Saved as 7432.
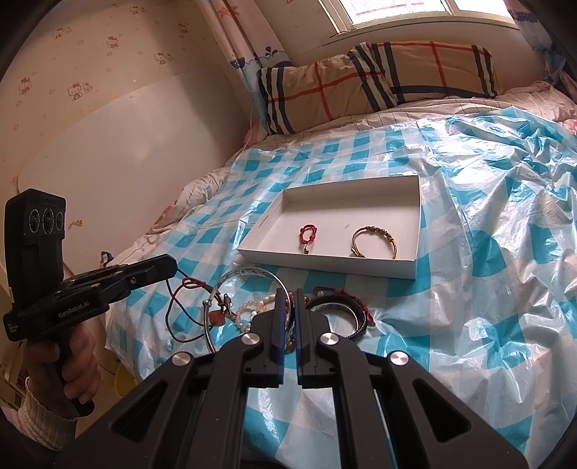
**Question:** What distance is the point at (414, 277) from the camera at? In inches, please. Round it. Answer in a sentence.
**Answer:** The z-distance from the camera to the point at (414, 277) is 9 inches.

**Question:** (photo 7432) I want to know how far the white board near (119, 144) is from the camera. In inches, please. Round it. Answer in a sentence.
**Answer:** The camera is separated from the white board near (119, 144) by 26 inches.

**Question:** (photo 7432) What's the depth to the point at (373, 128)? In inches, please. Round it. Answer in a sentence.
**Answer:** The camera depth at the point at (373, 128) is 27 inches.

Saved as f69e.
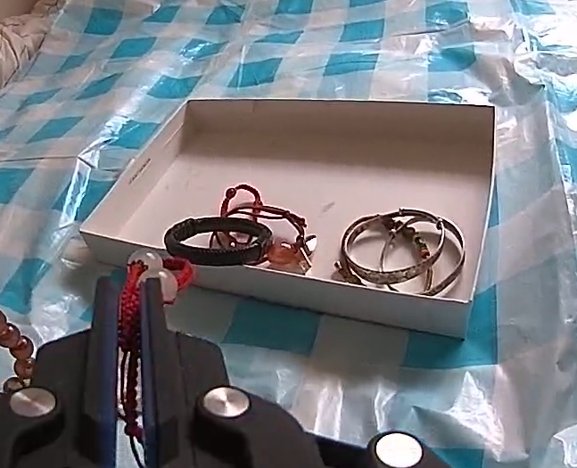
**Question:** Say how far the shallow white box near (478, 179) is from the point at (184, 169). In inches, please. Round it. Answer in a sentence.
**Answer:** The estimated distance from the point at (184, 169) to the shallow white box near (478, 179) is 10 inches.

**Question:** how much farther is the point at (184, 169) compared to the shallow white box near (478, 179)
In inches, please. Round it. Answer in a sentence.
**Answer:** Along the viewing axis, the point at (184, 169) lies beyond the shallow white box near (478, 179) by 4 inches.

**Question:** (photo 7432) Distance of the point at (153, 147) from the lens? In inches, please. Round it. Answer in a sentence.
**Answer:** Measured from the camera, the point at (153, 147) is 31 inches away.

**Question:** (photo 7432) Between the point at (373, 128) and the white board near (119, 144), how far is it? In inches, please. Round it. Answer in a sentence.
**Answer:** distance from the white board near (119, 144) to the point at (373, 128) is roughly 40 inches

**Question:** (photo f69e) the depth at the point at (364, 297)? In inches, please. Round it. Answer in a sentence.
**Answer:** The depth of the point at (364, 297) is 12 inches.

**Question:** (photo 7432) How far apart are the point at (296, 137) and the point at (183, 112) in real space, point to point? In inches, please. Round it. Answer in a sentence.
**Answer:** The distance of the point at (296, 137) from the point at (183, 112) is about 24 inches.

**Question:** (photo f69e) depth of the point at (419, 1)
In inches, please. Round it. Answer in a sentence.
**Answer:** The distance between the camera and the point at (419, 1) comes out to 26 inches.

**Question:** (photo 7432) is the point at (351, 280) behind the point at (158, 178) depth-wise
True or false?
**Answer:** False.

